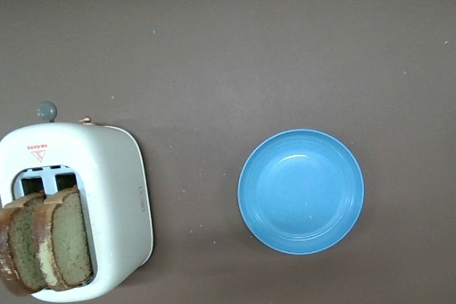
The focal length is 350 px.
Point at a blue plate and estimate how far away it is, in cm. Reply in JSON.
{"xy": [301, 191], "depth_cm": 56.0}
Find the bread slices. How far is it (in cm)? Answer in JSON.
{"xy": [40, 240], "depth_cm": 34.8}
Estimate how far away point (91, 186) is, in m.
0.411
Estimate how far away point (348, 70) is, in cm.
54.0
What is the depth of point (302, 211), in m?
0.565
